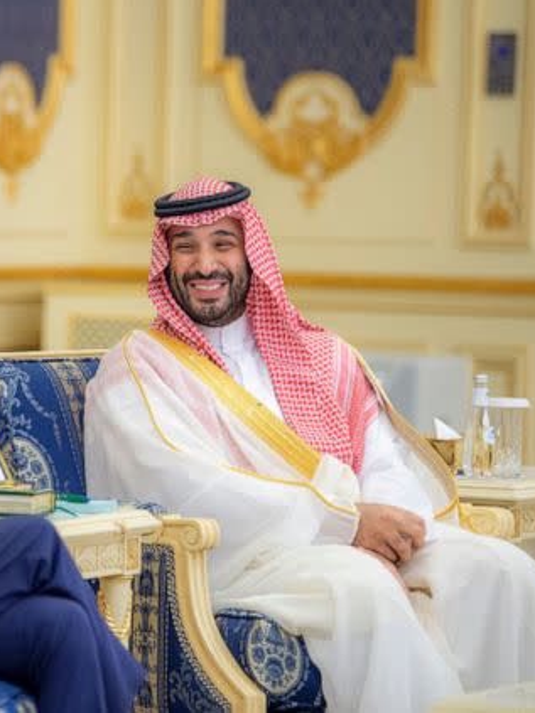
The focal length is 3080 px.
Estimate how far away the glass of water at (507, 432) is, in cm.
681.8
